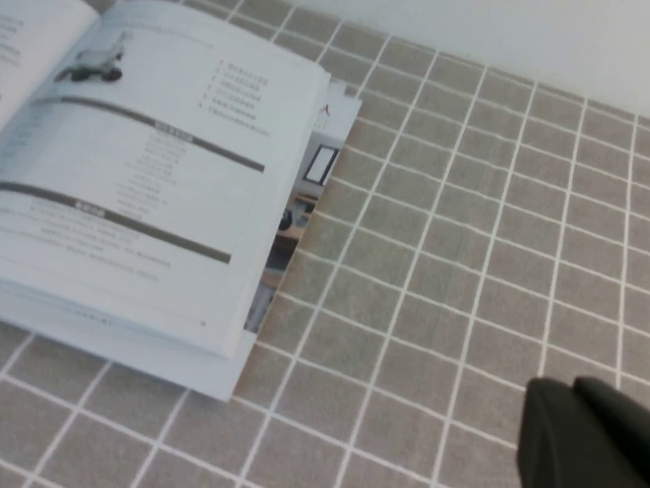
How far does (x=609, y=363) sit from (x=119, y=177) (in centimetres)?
33.9

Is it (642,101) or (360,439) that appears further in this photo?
(642,101)

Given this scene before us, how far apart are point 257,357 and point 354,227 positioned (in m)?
0.127

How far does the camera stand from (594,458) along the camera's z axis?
8.7cm

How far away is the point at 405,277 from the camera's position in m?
0.422

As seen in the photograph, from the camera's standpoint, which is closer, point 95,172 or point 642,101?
point 95,172

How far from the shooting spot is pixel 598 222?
48.3 centimetres

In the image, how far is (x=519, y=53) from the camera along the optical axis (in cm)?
56.6

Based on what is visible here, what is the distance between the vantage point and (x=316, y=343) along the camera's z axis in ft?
1.250

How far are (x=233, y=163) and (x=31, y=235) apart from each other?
0.139 m

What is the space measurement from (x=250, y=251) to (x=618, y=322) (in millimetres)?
255

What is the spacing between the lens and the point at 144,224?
1.259 ft

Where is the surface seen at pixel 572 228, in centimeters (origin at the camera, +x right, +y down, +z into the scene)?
(19.1, -2.2, 47.5)

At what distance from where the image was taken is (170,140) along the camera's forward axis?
16.83 inches

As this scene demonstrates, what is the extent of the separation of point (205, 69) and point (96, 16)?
0.130m

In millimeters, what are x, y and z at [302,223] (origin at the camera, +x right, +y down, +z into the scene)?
(-15, -24, 431)

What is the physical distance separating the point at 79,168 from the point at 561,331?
33.2 cm

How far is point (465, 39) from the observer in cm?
57.3

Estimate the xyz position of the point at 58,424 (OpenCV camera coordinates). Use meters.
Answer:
(-0.141, 0.089, 0.331)

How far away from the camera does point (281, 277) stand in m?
0.405
